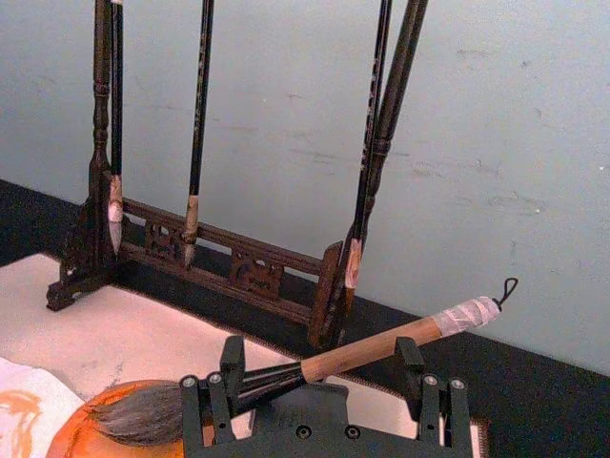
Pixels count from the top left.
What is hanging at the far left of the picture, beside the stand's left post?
It is a paintbrush with a long dark handle.

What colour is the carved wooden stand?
Dark brown

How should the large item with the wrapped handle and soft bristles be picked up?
Grip it by its handle so the soft bristles aren't bent or crushed.

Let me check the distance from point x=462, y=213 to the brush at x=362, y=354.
25.1 cm

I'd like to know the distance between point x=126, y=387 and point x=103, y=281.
16.2 cm

